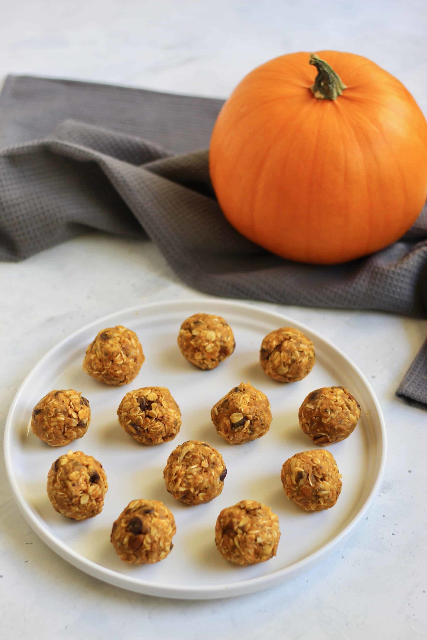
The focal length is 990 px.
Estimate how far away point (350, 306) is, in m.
0.806
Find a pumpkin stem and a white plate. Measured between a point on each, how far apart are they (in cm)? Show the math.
Pumpkin stem: at (325, 80), depth ~ 76.6 cm
White plate: at (196, 425), depth ~ 70.6 cm
Offset in the image plane ~ 27.9 cm
Depth offset = 76.6 - 70.6 = 6.0 cm
Straight-line distance = sqrt(offset in the image plane**2 + depth offset**2) = sqrt(27.9**2 + 6.0**2) = 28.5 cm
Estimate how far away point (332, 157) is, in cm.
75.6
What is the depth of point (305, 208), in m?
0.772
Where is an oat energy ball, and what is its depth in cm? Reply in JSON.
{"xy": [77, 486], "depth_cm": 62.6}
